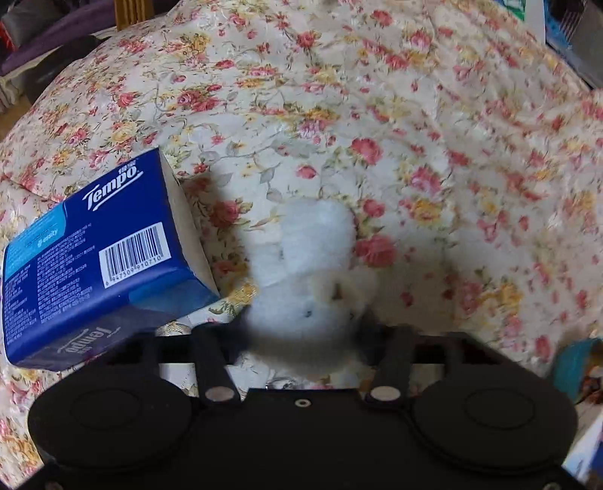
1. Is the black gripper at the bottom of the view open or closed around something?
Open, with its fingers apart
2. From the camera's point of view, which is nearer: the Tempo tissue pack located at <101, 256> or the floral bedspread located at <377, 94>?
The Tempo tissue pack.
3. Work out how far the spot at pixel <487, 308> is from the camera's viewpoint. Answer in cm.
16 cm.
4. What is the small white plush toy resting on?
It is lying on the flower-printed fabric.
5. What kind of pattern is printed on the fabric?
It has a floral pattern of pink, red and yellow flowers on a pale background.
